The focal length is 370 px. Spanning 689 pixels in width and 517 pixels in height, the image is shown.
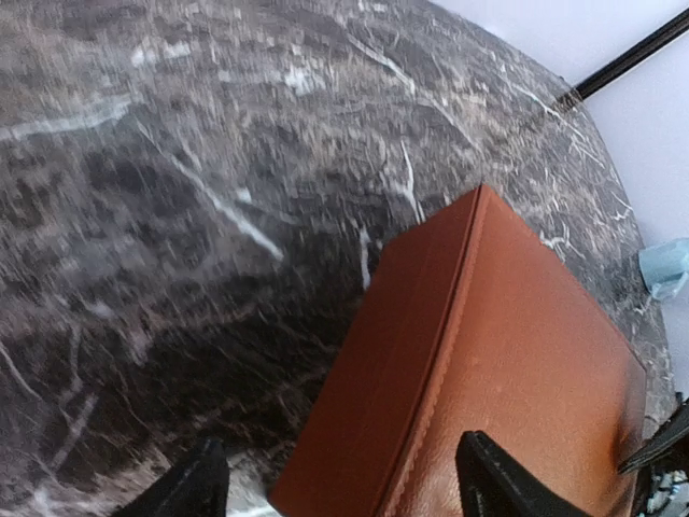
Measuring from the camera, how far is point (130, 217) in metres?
0.17

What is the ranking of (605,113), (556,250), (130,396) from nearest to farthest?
(130,396)
(556,250)
(605,113)

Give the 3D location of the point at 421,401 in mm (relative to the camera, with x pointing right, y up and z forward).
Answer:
(29, -47, 114)

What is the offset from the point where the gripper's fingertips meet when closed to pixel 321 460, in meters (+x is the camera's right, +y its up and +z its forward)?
(-0.008, -0.030, 0.048)

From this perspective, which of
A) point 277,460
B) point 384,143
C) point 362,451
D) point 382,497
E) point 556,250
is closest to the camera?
point 382,497

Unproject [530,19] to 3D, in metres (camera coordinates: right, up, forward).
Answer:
(0.346, 0.425, 0.496)

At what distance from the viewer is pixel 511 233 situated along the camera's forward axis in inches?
6.44

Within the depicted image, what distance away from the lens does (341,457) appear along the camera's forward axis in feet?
0.43

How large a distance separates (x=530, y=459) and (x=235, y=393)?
0.14 metres

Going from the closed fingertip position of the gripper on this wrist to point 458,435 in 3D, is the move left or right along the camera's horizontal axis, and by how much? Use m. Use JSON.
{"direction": "right", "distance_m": 0.040}

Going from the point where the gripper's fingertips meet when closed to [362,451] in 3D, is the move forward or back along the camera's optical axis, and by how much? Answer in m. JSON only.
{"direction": "forward", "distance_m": 0.029}

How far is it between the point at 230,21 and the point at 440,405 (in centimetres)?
29.6

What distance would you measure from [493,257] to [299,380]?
4.44 inches

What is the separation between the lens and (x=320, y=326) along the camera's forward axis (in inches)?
7.84

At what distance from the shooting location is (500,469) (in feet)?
0.23

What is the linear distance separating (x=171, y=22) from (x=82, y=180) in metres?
0.15

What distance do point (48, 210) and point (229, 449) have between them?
5.94 inches

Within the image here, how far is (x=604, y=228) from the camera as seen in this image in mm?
448

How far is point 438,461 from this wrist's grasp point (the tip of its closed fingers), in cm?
3.6

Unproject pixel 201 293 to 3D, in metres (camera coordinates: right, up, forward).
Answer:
(-0.066, -0.017, 0.176)

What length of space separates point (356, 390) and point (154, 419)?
9.5cm

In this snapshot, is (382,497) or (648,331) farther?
(648,331)

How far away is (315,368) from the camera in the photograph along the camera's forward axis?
0.624 ft

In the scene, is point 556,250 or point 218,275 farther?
point 556,250

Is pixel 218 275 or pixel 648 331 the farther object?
pixel 648 331

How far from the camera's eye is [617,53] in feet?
1.86

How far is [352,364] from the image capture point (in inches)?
6.85
